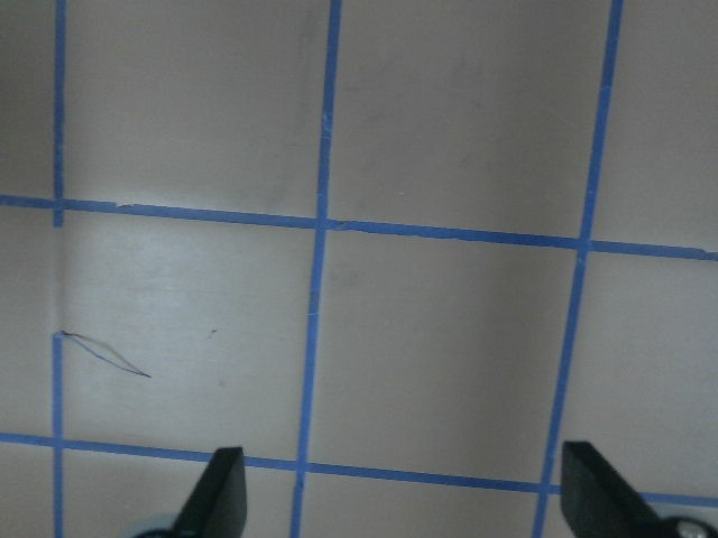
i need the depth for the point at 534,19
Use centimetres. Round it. Approximately 44 centimetres.
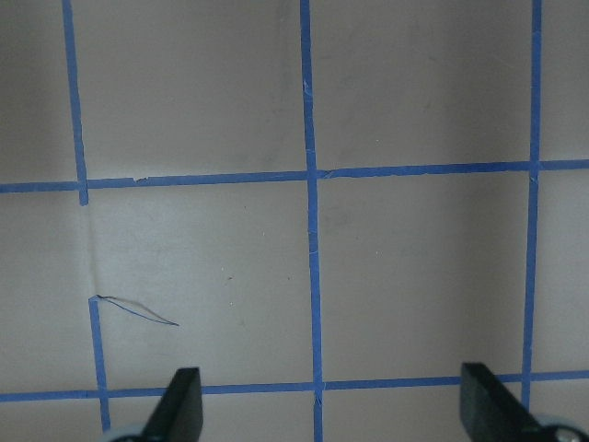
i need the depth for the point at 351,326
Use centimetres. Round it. Approximately 48 centimetres.
